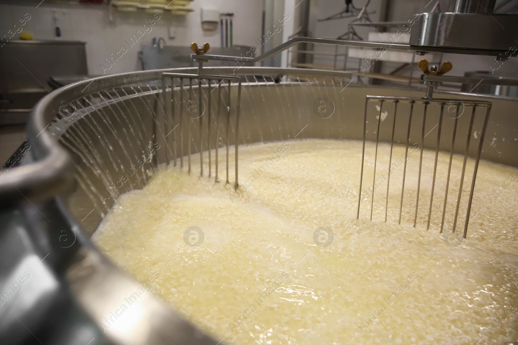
Estimate how far from the lens point (341, 290) is. Answer in centimetres.
Answer:
69.2cm.
Estimate how far from the lens the stainless steel mixer arm at (338, 42) is. Answer in centimetres.
Answer:
88.5cm.
Estimate how far from the lens point (275, 247) is. Answer in centimetres.
Answer:
77.9cm.
Estimate how far from the lens the brass wing nut at (434, 68) is. Answer in centimetres.
Answer:
78.6cm.
Estimate how far from the lens point (486, 22) is. Answer in centimetres.
Answer:
71.3cm.
Estimate how far from the lens point (11, 240) is. Answer in centimetres.
Answer:
41.3cm.
Say how far the stainless steel mixer arm at (338, 42) is from the brass wing nut at (434, 68). Answer in centimetres.
Answer:
19.4cm.
